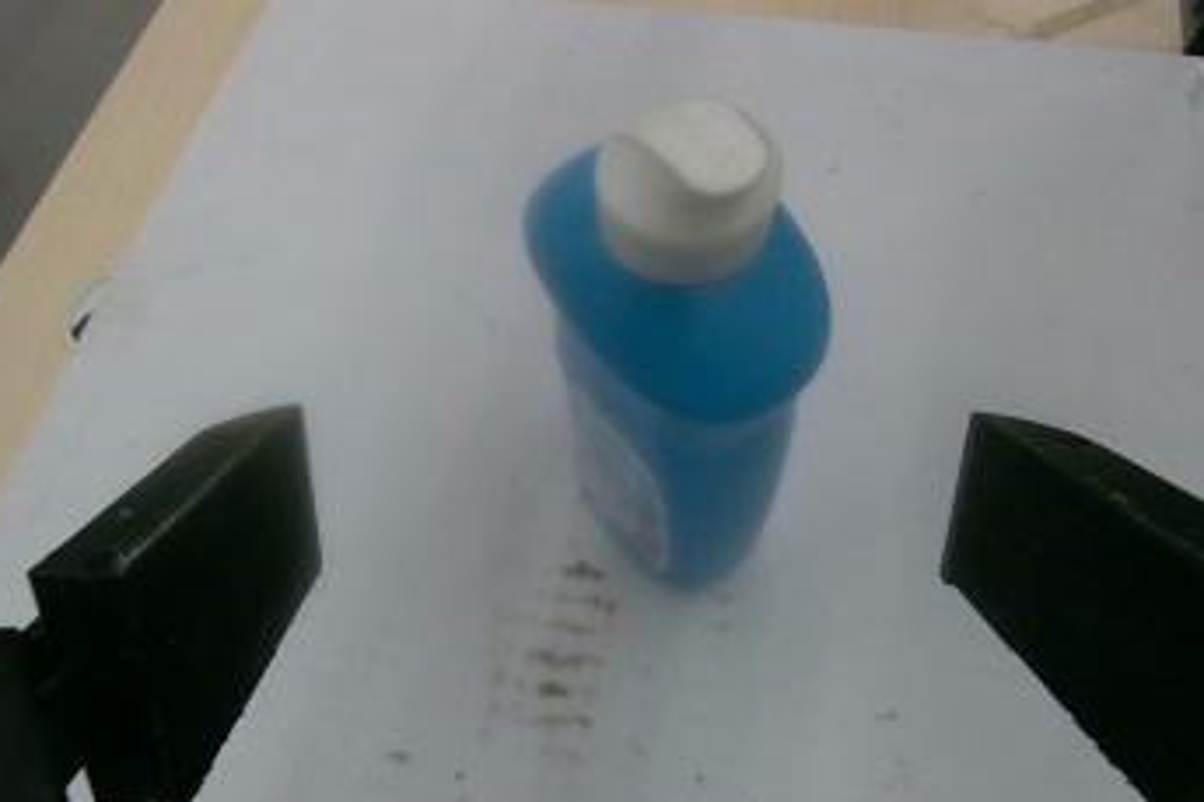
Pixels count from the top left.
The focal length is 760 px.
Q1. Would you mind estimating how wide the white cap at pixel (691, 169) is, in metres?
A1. 0.031 metres.

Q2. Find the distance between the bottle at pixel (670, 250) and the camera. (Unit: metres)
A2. 0.130 metres.

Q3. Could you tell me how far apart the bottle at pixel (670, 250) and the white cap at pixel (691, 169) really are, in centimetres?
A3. 1.4 centimetres.

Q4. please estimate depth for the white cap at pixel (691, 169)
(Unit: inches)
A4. 4.8 inches.

